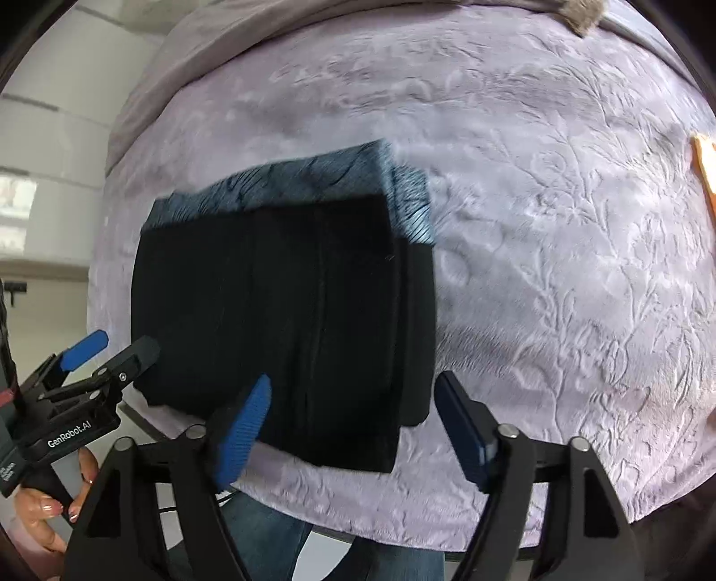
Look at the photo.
1. Let me know how far beyond pixel x=475, y=325 pixel x=270, y=498 sits along the viewing direction. Give it in inches. A rough figure will do.
Roughly 2in farther from the camera.
2. Tell me if pixel x=384, y=358 is farther away than pixel x=459, y=166. Write 1 for yes and 0 for no.
0
3. How far is pixel x=121, y=359 from me, looking through this camera, in inches? A rough figure will do.
That's 5in.
4. How far is pixel x=121, y=359 from pixel x=475, y=325, in inches? A rough figure will do.
About 9in.
5. how far between pixel x=304, y=325 and pixel x=384, y=358
Give it in inches. A rough figure will do.
My estimate is 2in.
6. Estimate how far pixel x=329, y=431 lies from pixel x=270, y=498 in the physical scene. Give it in inches. A rough figure will do.
approx 7in
